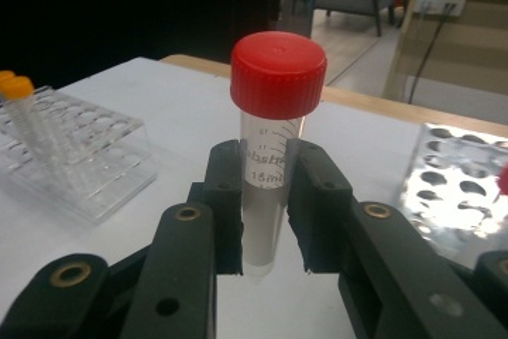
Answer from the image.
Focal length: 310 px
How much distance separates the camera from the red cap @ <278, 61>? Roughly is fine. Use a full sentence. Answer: In this image, the depth of the red cap @ <278, 61> is roughly 0.06 m.
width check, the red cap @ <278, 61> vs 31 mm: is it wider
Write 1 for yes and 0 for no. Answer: 0
